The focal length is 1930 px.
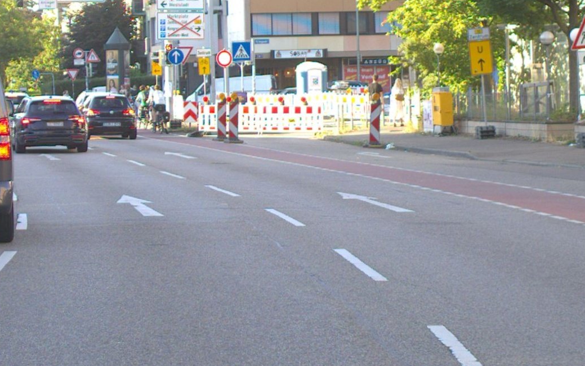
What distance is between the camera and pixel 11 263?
54.8 ft

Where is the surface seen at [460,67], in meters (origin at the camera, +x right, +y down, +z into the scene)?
(5.47, -3.72, 62.82)

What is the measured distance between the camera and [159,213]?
23.3m

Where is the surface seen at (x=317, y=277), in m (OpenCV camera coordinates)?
(0.20, 0.75, 15.50)

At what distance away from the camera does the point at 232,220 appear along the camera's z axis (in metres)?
22.1

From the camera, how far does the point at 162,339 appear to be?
11.7 metres

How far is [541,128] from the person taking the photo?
49911mm

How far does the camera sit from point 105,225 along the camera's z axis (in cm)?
2134

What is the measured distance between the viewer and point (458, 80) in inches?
2507

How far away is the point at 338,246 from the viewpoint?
1851 centimetres

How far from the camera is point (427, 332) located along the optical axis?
1199 centimetres
